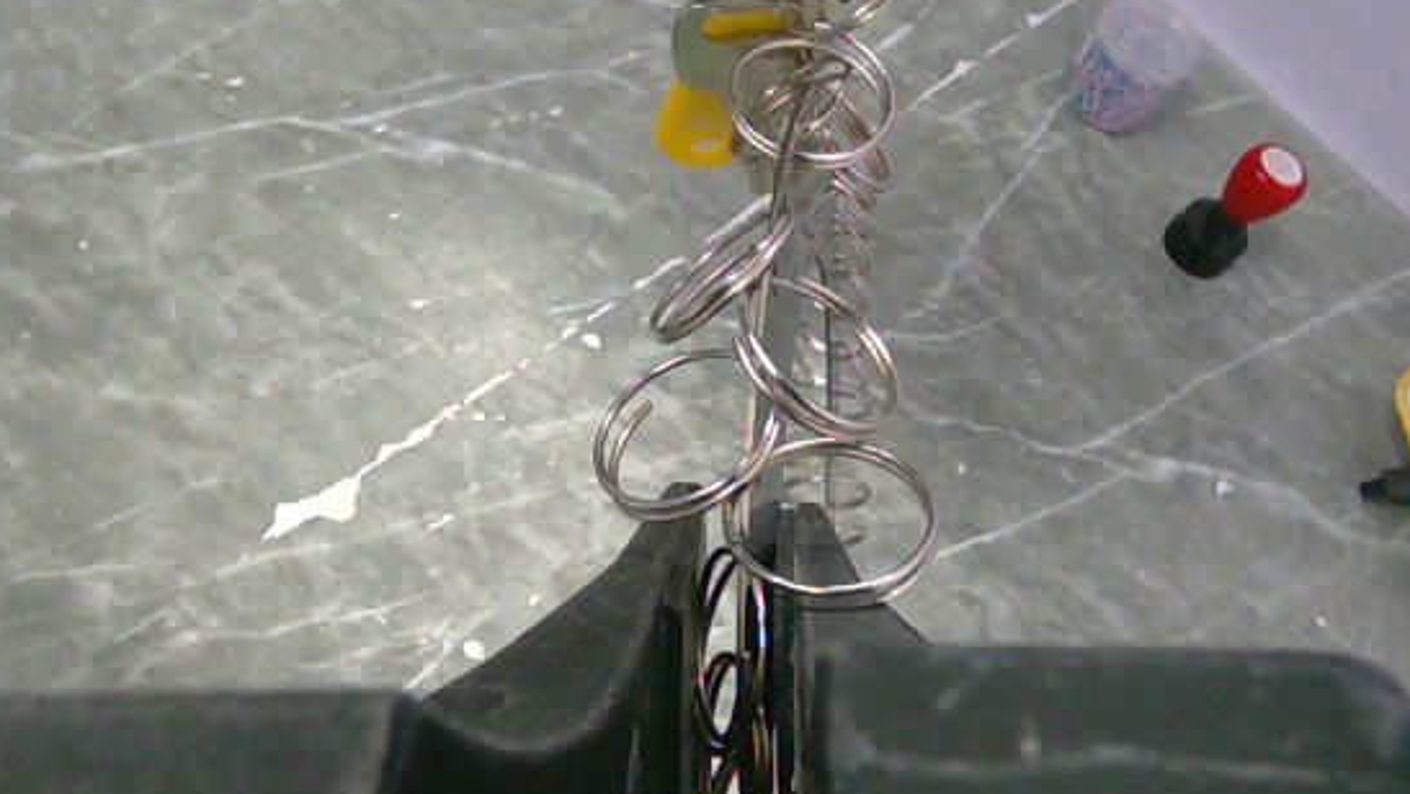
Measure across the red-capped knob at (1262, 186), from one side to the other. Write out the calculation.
True size ~ 3.3 cm
Edges: (1237, 161), (1285, 209)
Apparent size = sqrt((1285 - 1237)**2 + (209 - 161)**2) = 68 px
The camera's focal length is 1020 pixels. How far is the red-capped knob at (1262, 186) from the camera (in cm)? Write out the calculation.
Depth = focal length * true size / apparent size = 1020 * 3.3 / 68 = 49.5 cm
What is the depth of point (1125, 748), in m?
0.03
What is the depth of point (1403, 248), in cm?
61.8
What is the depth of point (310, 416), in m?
0.41
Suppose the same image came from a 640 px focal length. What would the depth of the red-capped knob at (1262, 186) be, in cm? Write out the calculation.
Depth = focal length * true size / apparent size = 640 * 3.3 / 68 = 31.1 cm
